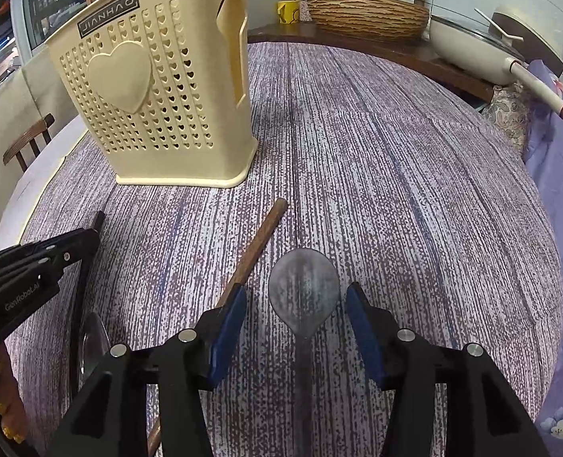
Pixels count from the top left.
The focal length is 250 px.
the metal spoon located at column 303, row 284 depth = 125 millimetres.
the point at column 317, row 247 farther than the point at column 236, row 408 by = 49 millimetres.
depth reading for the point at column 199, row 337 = 76 millimetres.
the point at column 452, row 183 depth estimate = 166 millimetres.
